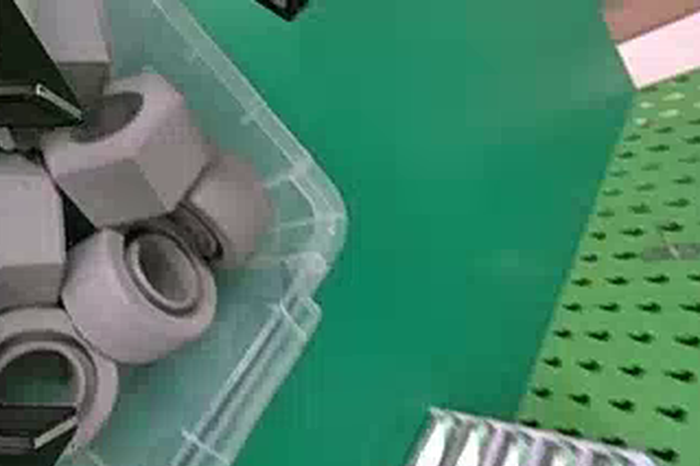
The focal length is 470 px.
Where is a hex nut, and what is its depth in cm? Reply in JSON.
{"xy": [145, 165], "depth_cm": 26.2}
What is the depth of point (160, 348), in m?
0.312
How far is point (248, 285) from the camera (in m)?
0.345
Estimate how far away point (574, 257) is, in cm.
76.6
